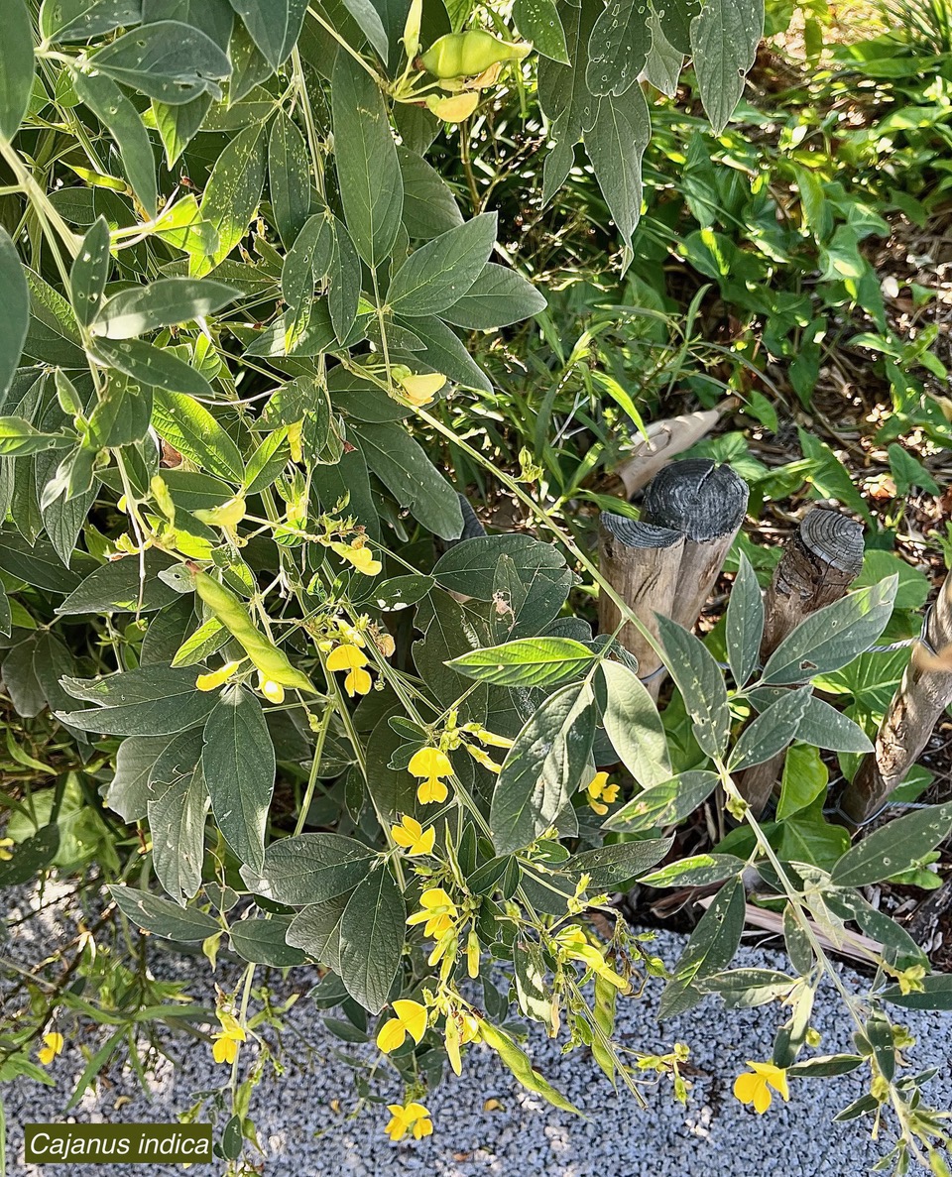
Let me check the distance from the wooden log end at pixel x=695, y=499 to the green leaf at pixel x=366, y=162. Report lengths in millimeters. Roughly 441 millimetres
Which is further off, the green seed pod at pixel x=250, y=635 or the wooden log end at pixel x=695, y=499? The wooden log end
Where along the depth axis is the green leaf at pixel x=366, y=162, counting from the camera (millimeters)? Roughly 545 millimetres
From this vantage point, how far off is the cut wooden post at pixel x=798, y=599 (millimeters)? Roughly 993 millimetres
